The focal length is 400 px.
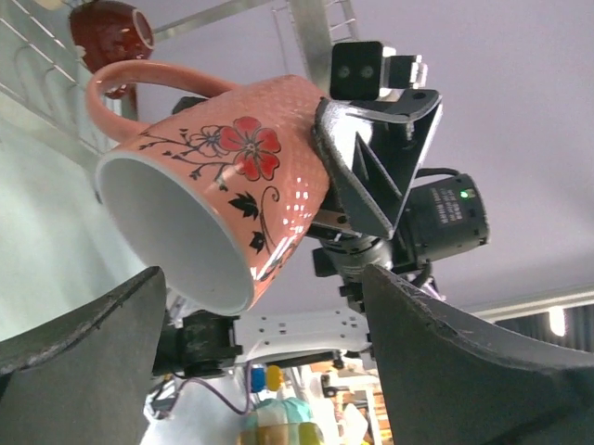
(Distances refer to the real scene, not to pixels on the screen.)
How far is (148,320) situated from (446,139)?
0.746m

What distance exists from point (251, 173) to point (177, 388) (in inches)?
23.68

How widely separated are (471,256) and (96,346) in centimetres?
86.1

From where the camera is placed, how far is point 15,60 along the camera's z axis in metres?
0.458

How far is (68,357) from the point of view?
0.238ft

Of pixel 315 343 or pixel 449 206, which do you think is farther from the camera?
pixel 315 343

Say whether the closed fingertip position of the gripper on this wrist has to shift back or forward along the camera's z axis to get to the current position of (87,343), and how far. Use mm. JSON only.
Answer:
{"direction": "back", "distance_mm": 68}

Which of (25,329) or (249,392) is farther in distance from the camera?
(249,392)

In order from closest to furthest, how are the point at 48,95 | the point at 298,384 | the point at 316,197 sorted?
the point at 316,197
the point at 48,95
the point at 298,384

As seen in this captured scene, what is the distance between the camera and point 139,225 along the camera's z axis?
0.544ft

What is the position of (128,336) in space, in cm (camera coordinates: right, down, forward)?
(-4.6, 3.1, 10.4)

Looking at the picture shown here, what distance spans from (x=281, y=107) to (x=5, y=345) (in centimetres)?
12.2

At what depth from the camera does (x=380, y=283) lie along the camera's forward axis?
127mm

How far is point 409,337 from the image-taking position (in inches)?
3.95

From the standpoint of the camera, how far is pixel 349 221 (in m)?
0.200

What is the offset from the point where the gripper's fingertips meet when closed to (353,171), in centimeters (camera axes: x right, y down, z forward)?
(3.8, -4.1, 3.4)

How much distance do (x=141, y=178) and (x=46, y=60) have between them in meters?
0.502

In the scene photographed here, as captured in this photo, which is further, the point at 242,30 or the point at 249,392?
the point at 249,392

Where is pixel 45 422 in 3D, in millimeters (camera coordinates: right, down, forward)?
(-44, 35, 65)

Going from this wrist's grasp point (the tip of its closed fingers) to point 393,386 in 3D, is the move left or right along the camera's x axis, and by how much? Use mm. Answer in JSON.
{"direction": "right", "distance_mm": 40}

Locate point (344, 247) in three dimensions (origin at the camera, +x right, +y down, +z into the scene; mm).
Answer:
(33, 18, 289)

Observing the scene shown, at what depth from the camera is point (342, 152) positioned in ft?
0.559

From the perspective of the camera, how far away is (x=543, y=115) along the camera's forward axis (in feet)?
2.460

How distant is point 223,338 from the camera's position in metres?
0.530

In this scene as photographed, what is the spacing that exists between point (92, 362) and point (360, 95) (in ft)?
0.856

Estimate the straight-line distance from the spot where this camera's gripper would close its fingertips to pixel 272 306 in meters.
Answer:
0.764

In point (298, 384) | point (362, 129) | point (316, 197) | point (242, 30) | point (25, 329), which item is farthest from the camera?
point (298, 384)
